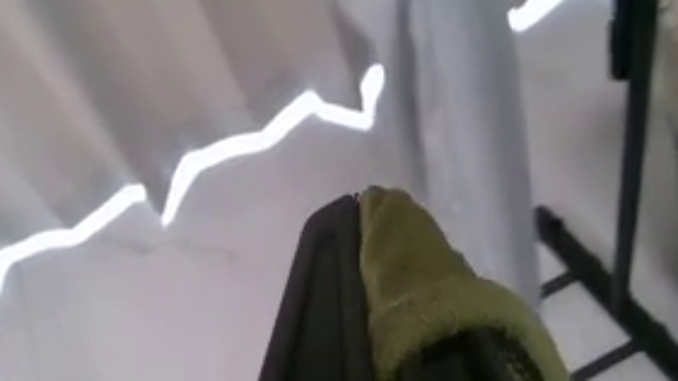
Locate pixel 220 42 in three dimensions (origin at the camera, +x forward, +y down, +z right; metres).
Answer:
(1.359, -0.252, -0.204)

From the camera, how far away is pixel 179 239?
1.42 meters

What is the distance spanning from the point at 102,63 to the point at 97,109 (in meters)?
0.08

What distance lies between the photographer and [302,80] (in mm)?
1494

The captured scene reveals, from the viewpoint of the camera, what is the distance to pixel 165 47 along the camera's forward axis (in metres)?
1.32

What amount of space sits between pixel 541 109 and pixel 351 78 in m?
0.35

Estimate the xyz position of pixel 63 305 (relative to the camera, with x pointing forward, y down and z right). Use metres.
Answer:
(1.382, 0.207, -0.496)

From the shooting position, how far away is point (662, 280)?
1.16 m

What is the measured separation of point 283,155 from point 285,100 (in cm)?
10.8

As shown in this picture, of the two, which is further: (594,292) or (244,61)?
(244,61)

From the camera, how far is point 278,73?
1.46 m

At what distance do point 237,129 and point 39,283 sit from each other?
46.9cm

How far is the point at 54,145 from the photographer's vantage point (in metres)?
1.36

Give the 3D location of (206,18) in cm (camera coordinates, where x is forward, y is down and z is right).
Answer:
(131.6, -28.4, -22.1)

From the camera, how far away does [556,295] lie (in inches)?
46.55

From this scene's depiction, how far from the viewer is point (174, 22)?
129.9cm

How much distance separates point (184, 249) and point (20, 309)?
1.060ft

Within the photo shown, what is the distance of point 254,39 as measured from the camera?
1.39 meters

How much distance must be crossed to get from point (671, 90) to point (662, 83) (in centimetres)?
2.7
